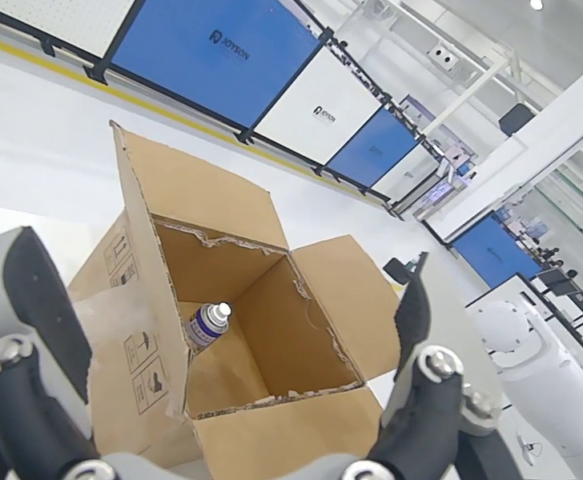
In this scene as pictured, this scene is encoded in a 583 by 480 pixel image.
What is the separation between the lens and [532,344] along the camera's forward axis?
0.584 meters

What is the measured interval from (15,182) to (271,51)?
84.73 inches

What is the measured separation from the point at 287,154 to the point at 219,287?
354.4 centimetres

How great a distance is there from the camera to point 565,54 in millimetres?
5670

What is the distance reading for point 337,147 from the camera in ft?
13.758

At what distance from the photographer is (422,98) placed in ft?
21.581

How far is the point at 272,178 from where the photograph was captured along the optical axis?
3.236 meters

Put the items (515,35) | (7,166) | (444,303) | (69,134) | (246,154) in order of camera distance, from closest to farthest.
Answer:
(444,303) → (7,166) → (69,134) → (246,154) → (515,35)

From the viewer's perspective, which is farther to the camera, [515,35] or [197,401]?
[515,35]

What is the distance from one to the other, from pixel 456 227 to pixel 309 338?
5.678 metres

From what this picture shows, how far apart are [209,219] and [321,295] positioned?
199 mm

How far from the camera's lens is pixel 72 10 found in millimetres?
1900

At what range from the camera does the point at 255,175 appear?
9.823 ft

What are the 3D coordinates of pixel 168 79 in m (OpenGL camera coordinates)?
(-0.844, 1.120, -2.539)

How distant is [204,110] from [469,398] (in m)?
3.079

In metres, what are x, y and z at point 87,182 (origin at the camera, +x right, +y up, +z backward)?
(-0.889, 0.257, -1.558)

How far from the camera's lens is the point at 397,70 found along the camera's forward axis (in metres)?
6.676

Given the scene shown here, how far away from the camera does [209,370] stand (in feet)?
1.768

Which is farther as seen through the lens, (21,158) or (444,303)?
(21,158)

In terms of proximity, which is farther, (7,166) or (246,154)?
(246,154)

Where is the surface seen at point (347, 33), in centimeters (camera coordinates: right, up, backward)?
(94.0, 352.3, -663.2)

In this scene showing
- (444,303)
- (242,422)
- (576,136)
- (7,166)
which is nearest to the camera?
(444,303)

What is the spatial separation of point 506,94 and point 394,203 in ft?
8.042
